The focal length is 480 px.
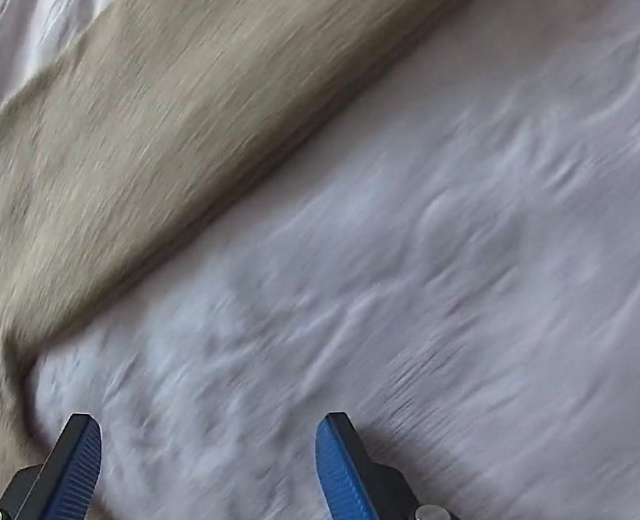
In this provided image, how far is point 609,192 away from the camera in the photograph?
0.322 ft

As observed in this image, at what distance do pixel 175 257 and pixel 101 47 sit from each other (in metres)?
0.104

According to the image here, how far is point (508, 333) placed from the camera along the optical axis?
108 millimetres

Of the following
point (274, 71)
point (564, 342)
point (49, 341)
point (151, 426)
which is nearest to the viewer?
point (564, 342)

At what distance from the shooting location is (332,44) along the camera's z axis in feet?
0.396

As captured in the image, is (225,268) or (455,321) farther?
(225,268)

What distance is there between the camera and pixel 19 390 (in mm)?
187

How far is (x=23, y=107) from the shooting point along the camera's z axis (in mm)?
200

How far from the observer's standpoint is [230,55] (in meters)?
0.135

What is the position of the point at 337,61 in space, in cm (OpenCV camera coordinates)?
(0.7, -5.3, 12.2)

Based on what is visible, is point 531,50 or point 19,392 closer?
point 531,50

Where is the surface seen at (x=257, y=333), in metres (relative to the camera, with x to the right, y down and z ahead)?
(-0.017, 0.020, 0.130)

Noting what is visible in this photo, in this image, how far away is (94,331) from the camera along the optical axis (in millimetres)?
164

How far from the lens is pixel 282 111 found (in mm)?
128

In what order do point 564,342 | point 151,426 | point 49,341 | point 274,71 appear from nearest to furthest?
1. point 564,342
2. point 274,71
3. point 151,426
4. point 49,341

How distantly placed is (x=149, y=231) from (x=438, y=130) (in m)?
0.095

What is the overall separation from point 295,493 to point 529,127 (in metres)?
0.113

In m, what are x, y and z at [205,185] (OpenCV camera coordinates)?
(-0.033, -0.022, 0.138)

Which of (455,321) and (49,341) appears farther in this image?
(49,341)

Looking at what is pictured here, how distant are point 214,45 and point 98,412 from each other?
14.0 centimetres

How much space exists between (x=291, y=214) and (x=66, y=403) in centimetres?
12.6

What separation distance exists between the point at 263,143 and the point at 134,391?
0.096 m

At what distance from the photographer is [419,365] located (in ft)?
0.375
